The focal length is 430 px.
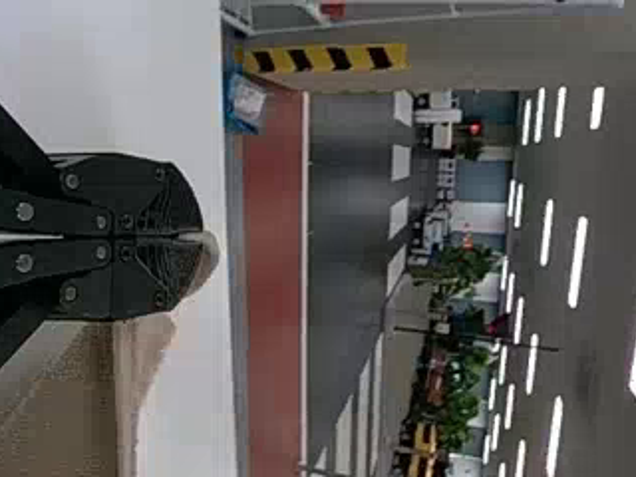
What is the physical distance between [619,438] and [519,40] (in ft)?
13.187

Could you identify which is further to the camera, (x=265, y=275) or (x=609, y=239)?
(x=609, y=239)

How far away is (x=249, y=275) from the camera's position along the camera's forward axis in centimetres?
249.8

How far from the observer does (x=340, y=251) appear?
419.4 centimetres

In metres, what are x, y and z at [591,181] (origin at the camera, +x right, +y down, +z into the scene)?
(3.629, -0.754, 5.453)

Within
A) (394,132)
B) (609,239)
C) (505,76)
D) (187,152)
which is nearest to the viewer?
(187,152)

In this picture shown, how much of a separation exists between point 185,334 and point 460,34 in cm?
173.6

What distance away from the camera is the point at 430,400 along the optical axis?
10.941 m

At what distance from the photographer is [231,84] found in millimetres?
1934

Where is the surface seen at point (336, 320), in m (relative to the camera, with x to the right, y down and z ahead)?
(0.191, 0.805, 4.211)

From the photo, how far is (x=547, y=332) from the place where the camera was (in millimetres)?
7286

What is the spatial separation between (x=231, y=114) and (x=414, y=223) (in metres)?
7.989

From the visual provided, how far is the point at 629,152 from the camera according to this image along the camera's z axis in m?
4.184

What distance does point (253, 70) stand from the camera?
212.6 cm

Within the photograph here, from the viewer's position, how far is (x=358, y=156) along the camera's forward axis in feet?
15.027

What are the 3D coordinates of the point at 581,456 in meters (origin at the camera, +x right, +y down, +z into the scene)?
(3.167, 2.622, 4.942)

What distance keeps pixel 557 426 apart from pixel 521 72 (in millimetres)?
5964

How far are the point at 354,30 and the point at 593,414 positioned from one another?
498.8 cm

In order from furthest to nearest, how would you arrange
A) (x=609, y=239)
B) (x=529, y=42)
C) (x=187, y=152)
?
(x=609, y=239)
(x=529, y=42)
(x=187, y=152)

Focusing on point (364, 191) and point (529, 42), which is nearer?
point (529, 42)

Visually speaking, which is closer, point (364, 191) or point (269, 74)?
point (269, 74)

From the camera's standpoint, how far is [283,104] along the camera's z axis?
8.851ft

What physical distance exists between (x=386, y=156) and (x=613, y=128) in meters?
2.767
